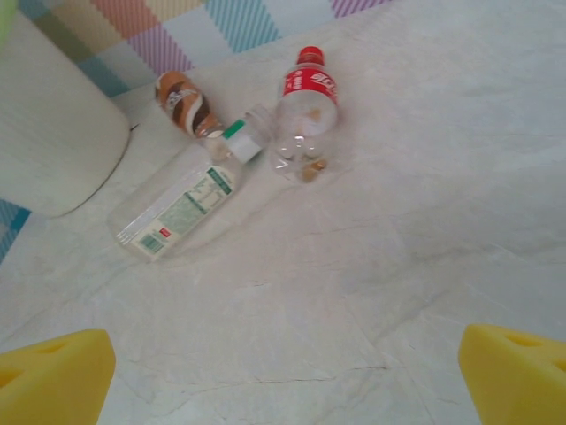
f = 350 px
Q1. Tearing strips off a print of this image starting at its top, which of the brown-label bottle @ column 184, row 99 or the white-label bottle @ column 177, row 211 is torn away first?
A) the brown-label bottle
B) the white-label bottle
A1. A) the brown-label bottle

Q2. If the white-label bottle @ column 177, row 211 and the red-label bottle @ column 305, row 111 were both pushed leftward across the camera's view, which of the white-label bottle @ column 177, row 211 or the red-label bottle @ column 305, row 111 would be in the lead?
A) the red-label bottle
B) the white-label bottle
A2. B) the white-label bottle

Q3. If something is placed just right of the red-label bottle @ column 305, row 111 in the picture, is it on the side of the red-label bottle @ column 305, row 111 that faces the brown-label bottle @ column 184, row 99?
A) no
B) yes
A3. A) no

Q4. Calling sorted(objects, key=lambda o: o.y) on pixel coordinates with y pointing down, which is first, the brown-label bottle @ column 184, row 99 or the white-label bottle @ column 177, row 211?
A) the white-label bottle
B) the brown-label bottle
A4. B) the brown-label bottle

